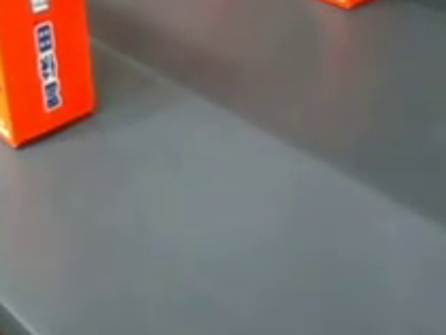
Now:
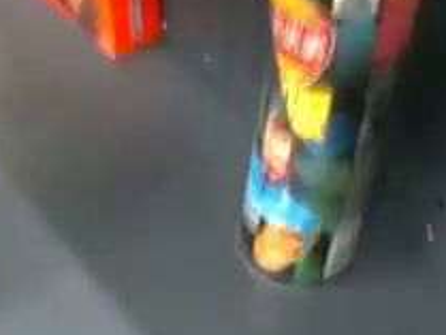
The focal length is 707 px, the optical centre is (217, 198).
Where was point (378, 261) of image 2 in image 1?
out of view
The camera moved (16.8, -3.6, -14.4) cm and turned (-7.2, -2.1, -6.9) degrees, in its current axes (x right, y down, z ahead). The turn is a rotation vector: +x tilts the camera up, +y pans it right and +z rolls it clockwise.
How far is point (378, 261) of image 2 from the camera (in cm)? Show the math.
Same point in image 1: out of view, so can't triangulate
Depth ≈ 39.0 cm
